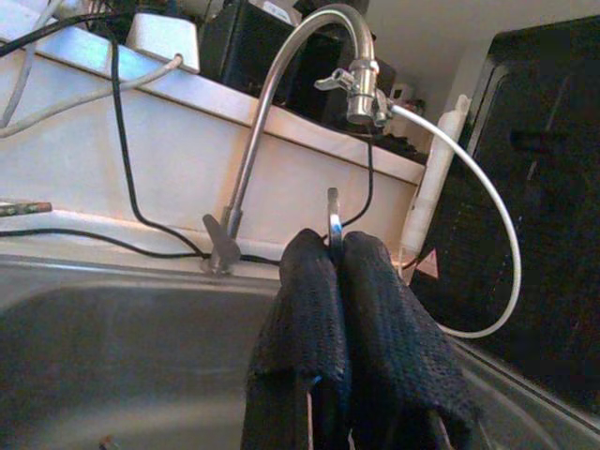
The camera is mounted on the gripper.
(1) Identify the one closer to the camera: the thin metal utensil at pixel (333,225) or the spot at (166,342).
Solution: The thin metal utensil at pixel (333,225).
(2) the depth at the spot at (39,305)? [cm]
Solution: Roughly 33.4 cm.
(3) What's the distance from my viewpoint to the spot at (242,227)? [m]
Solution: Roughly 0.572 m.
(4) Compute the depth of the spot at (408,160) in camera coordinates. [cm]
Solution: Roughly 68.3 cm.
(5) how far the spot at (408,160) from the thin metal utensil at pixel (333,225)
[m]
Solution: Roughly 0.625 m.
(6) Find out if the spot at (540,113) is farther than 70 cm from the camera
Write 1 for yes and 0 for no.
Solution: 0
